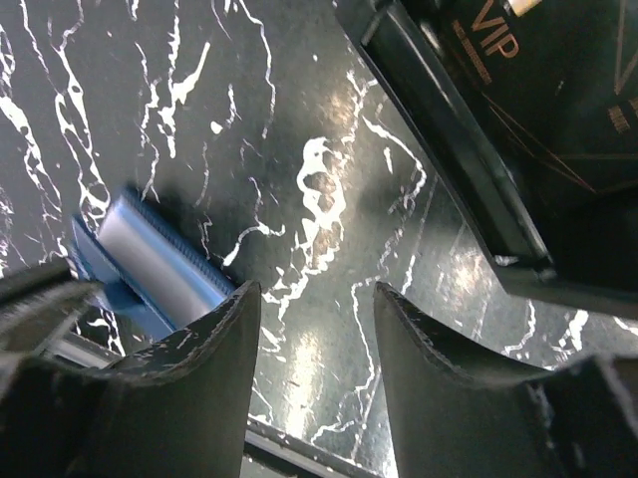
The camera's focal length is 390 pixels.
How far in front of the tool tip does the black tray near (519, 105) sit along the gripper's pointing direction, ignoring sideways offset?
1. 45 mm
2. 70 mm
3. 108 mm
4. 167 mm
1
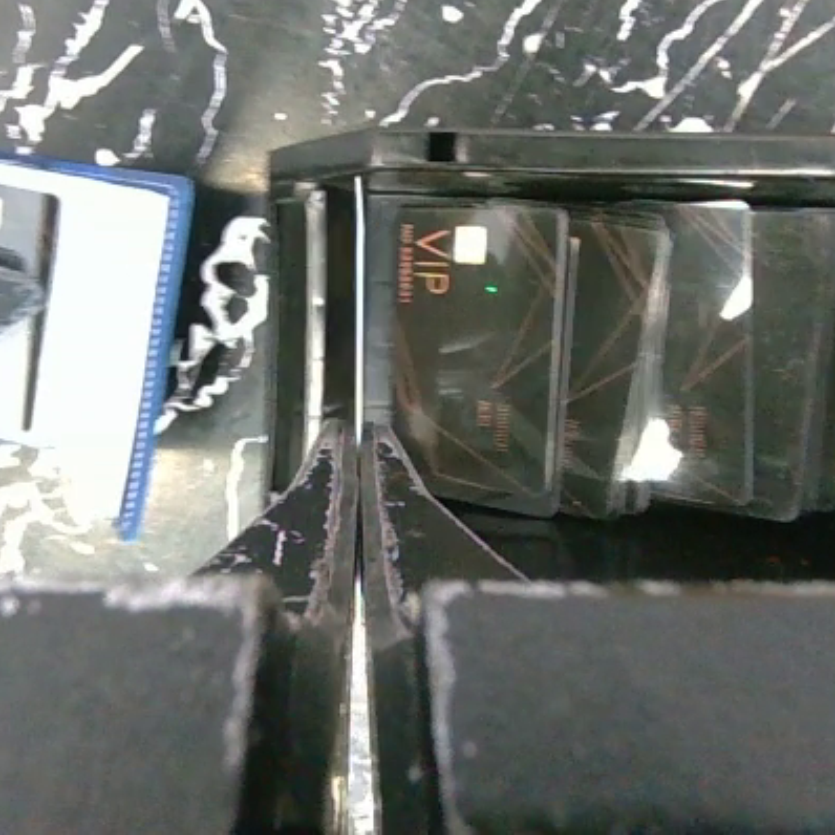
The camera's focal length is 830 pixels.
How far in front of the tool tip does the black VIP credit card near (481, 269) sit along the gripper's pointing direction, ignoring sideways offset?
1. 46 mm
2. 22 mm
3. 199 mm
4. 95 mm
4
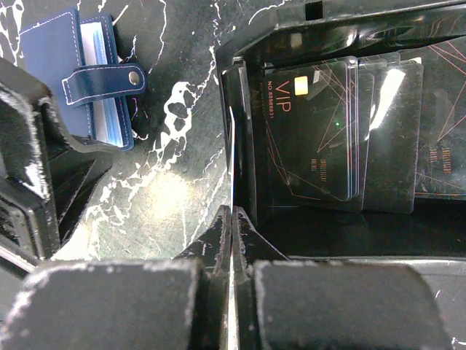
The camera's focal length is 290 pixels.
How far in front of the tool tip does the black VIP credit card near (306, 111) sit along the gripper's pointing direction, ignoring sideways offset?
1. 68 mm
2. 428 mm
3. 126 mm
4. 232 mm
1
